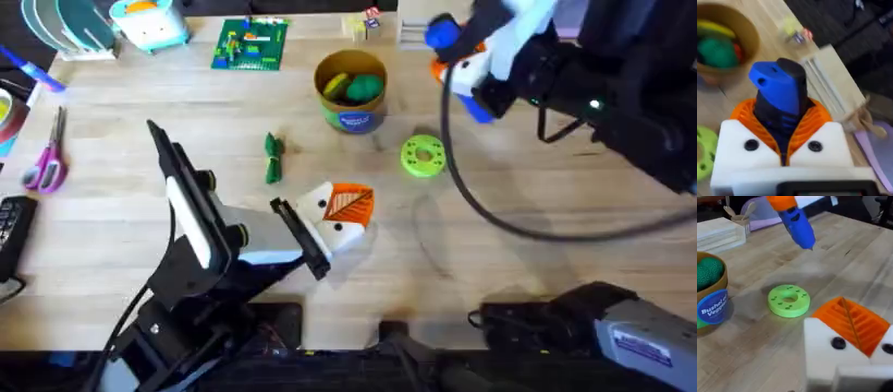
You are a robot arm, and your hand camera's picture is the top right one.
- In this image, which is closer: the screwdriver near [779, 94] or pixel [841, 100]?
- the screwdriver near [779, 94]
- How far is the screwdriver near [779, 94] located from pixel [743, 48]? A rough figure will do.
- 27 cm
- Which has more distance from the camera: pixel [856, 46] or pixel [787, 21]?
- pixel [856, 46]
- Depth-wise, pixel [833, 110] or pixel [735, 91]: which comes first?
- pixel [735, 91]
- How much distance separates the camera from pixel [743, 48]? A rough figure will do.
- 39 cm
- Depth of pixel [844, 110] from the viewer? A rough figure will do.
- 50 cm
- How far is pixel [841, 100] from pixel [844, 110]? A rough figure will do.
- 3 cm
